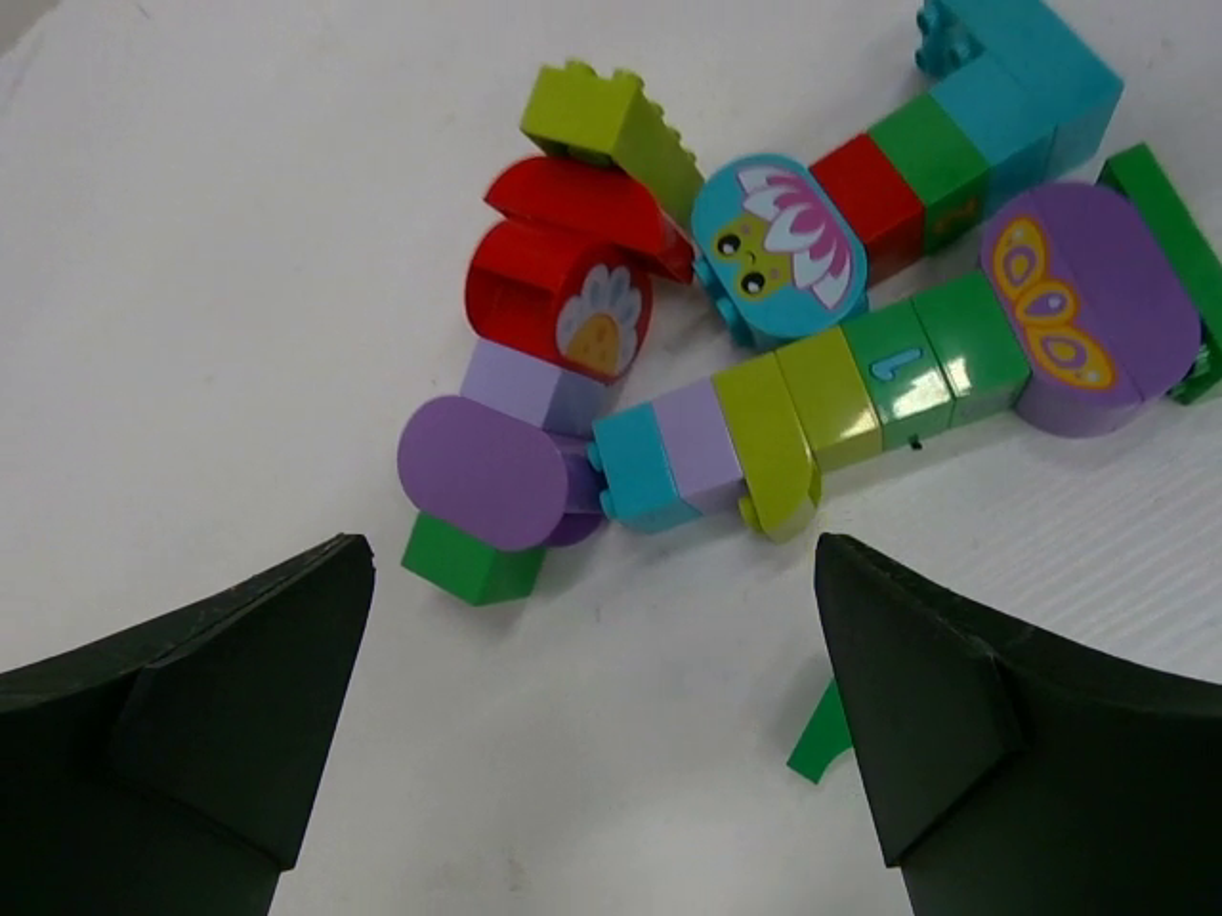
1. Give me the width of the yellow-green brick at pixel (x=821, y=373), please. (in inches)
I'd say 0.7 in.
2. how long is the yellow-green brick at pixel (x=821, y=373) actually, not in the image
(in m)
around 0.037 m
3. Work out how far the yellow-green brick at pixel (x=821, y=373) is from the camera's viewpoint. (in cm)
Close to 20.4 cm.
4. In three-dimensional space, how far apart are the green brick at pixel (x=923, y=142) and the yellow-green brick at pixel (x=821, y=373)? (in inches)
They're about 2.9 in apart.
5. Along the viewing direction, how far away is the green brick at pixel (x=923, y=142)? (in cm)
Looks like 20.9 cm.
